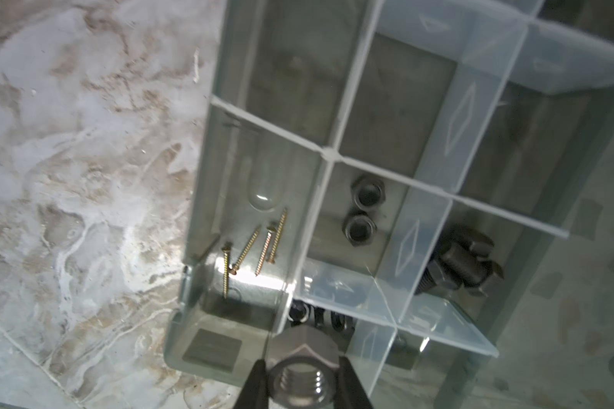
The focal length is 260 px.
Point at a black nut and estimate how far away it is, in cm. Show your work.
Pixel: (367, 187)
Edge pixels: (351, 194), (384, 191)
Apparent span = sqrt((384 - 351)**2 + (194 - 191)**2) = 33 px
Physical span ~ 2.3 cm
Depth = focal length * physical span / apparent span = 260 * 2.3 / 33 = 18.1 cm
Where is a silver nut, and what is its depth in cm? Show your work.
Pixel: (301, 351)
Edge pixels: (266, 367), (338, 367)
Apparent span = 338 - 266 = 72 px
Physical span ~ 2.3 cm
Depth = focal length * physical span / apparent span = 260 * 2.3 / 72 = 8.3 cm
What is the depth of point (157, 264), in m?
0.203
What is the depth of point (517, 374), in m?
0.224
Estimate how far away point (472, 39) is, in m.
0.134
